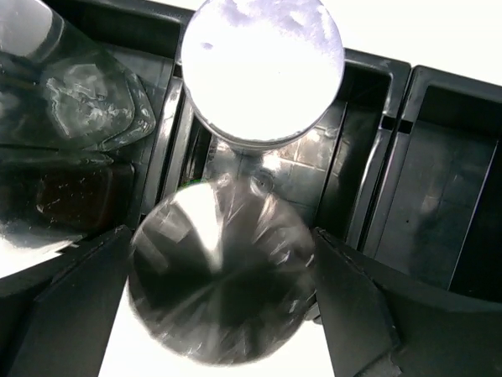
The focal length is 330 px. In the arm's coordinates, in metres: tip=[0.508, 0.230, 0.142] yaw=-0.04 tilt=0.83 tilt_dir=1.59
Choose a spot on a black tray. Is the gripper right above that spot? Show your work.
Black tray: at (435, 84)
Where the gripper would land: (219, 234)
Offset right in the picture ~ 0.114 m
Offset up in the picture ~ 0.079 m
Picture right, in the arm's axes = (cos(yaw), sin(yaw)) = (cos(-0.04), sin(-0.04)) = (0.999, -0.040)
Picture up, in the arm's axes = (-sin(yaw), cos(yaw)) = (0.040, 0.999)
Move = offset right * picture right + offset up * picture up = 0.114 * (0.999, -0.040) + 0.079 * (0.040, 0.999) = (0.117, 0.074) m
Goal = tip + move = (0.508, 0.230) + (0.117, 0.074) = (0.625, 0.304) m
Distance to move = sqrt(0.117**2 + 0.074**2) = 0.138 m
Lined up (within 0.02 m)? 0.138 >= 0.02, so no
